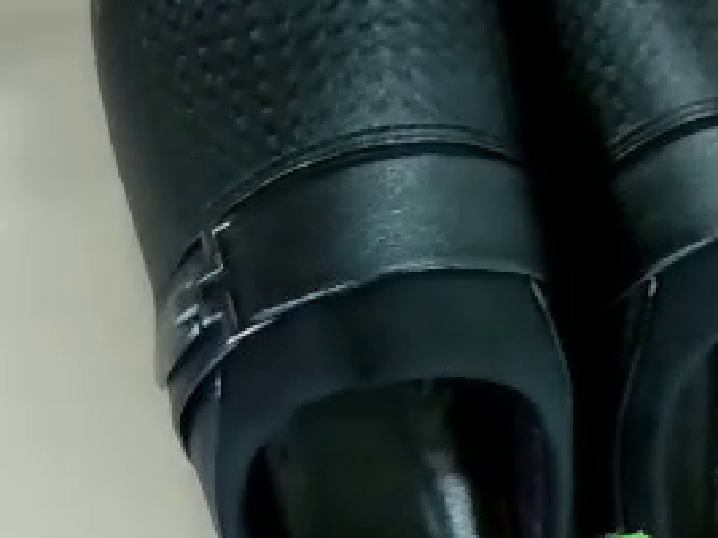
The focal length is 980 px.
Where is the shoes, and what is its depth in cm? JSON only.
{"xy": [305, 30], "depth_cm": 18.1}
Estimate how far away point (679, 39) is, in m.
0.182
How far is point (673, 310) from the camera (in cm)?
17.1
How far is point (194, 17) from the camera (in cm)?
19.1
